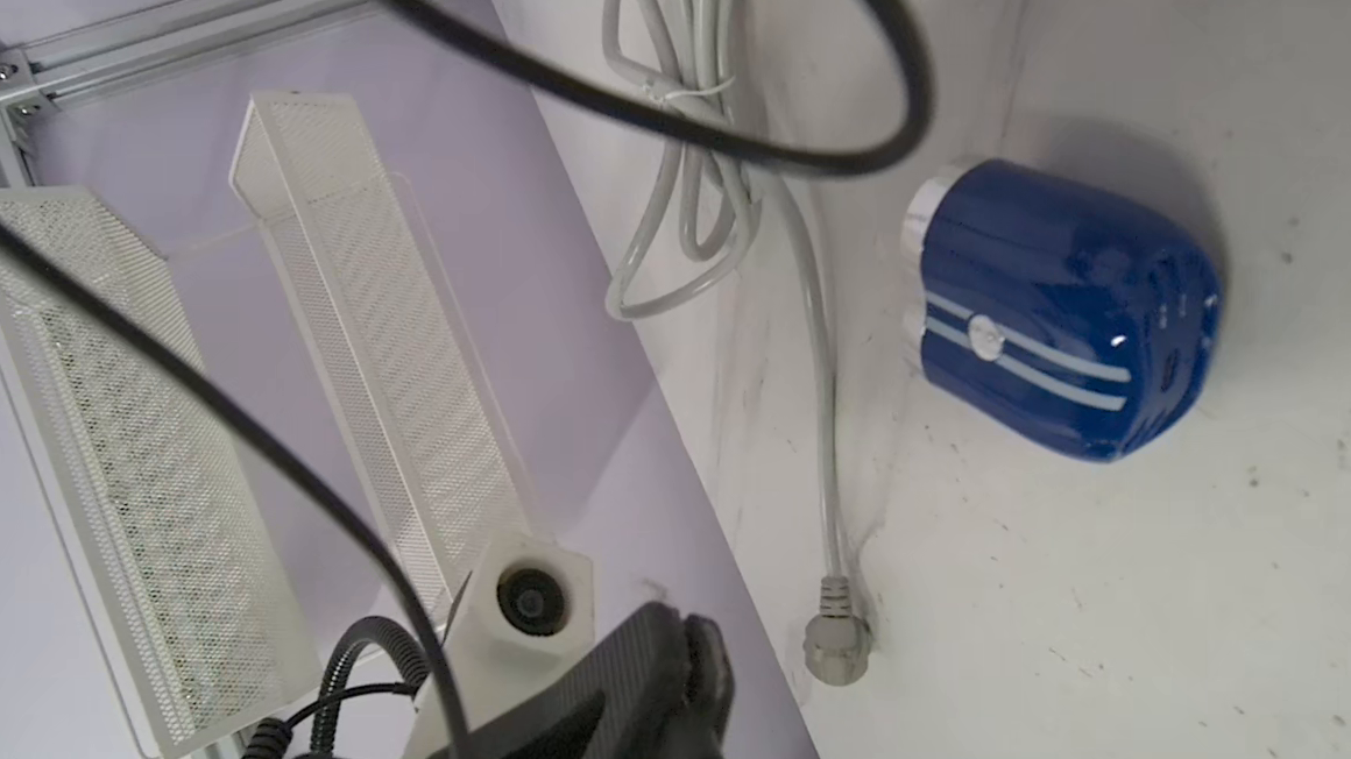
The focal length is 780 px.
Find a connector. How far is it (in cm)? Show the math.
Position in the image: (839, 639)
Edge pixels: (829, 683), (849, 584)
Span in the image = √((849 − 829)² + (683 − 584)²) = 101 px
Actual span ≈ 4.8 cm
Distance from the camera = focal length × actual span / span in the image = 780 × 4.8 / 101 = 37.1 cm
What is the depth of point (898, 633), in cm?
36.8
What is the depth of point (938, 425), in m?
0.272
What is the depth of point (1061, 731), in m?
0.271
